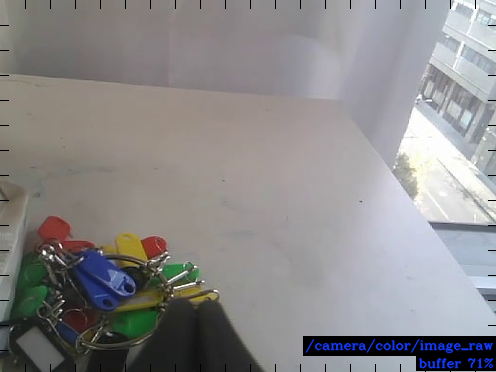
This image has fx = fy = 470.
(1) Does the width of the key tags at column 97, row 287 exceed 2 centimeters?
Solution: yes
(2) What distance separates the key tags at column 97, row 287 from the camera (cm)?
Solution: 33.4 centimeters
